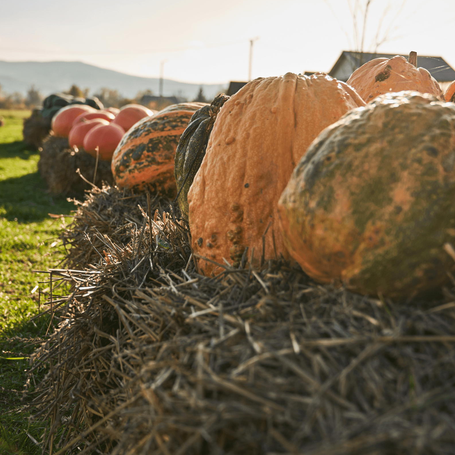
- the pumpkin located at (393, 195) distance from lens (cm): 63.5
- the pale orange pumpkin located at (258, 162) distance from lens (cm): 80.9
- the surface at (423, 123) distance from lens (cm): 65.7
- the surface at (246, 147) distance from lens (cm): 81.7
